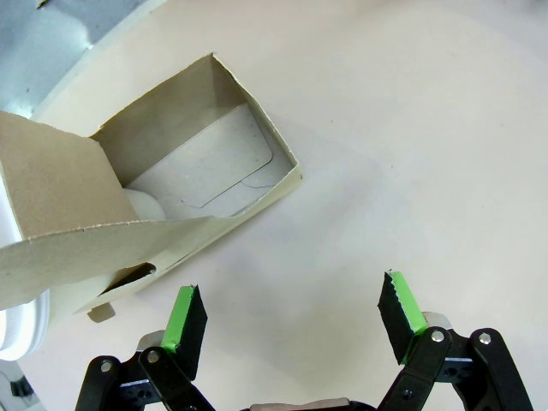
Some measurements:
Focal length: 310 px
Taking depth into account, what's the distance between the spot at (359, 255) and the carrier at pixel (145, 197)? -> around 0.183 metres
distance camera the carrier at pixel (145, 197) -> around 0.252 metres
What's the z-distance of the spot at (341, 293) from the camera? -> around 0.231 metres
